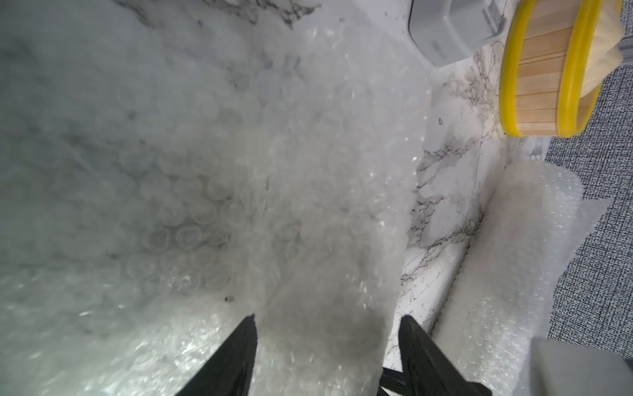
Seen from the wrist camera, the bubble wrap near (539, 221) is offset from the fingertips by 24.9 centimetres right.
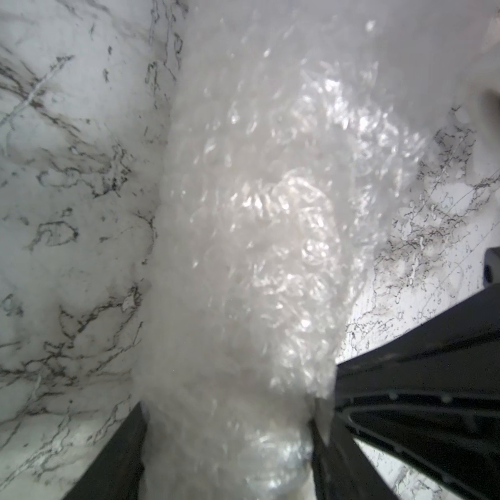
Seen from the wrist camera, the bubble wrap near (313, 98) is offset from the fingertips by 2.1 centimetres right.
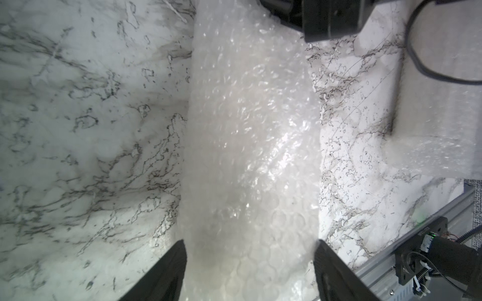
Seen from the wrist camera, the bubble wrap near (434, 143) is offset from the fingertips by 26.0 centimetres right.
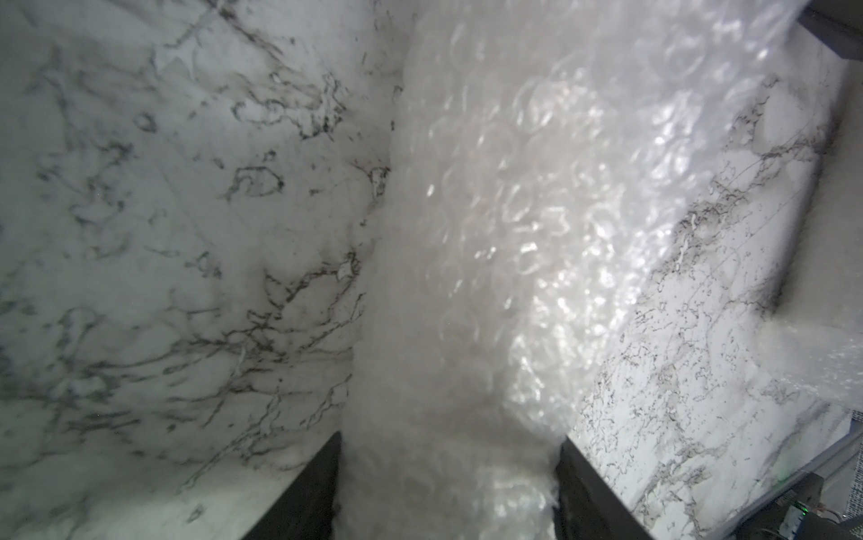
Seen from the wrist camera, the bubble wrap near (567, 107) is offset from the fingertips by 2.5 centimetres right.
